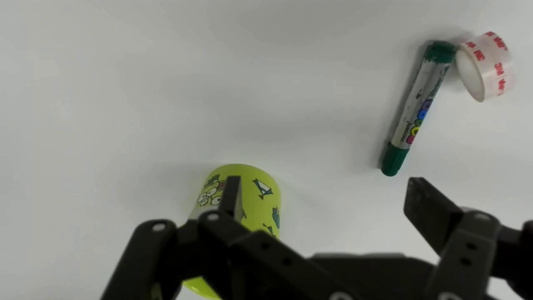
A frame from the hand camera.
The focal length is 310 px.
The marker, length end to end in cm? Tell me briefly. Around 12.1 centimetres long.
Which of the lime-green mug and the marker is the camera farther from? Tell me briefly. Looks like the lime-green mug.
